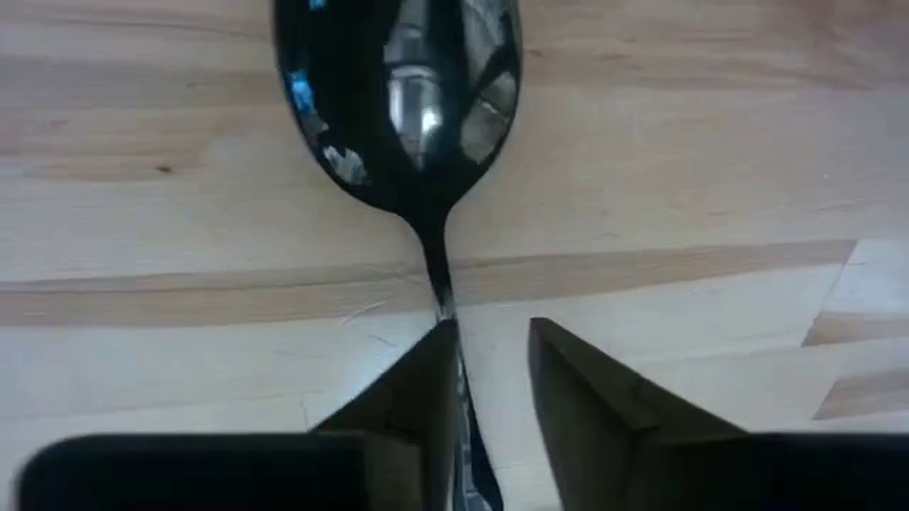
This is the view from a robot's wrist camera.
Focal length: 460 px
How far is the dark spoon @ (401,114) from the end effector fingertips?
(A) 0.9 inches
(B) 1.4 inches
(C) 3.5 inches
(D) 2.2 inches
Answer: D
